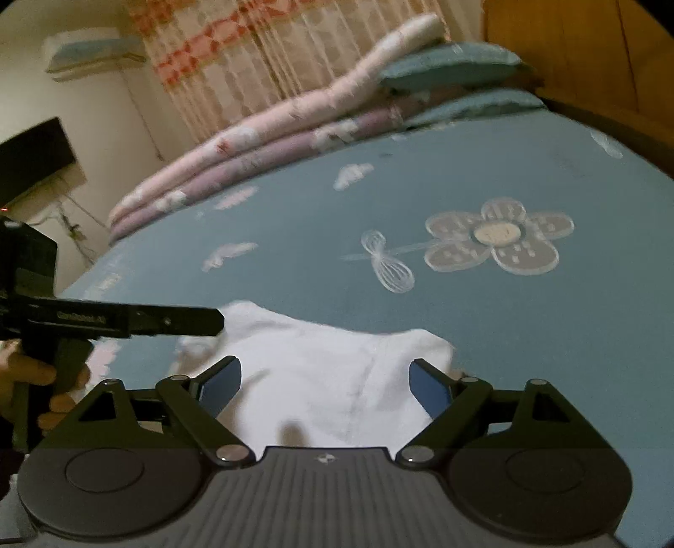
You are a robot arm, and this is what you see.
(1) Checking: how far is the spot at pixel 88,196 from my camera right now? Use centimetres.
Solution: 168.9 centimetres
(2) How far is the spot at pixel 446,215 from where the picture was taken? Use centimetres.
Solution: 33.3 centimetres
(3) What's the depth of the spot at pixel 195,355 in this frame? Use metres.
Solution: 0.286 metres
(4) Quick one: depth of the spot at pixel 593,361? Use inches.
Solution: 5.3 inches
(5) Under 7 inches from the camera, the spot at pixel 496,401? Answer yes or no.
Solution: Yes
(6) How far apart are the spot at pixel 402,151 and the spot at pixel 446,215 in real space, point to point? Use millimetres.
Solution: 351 millimetres
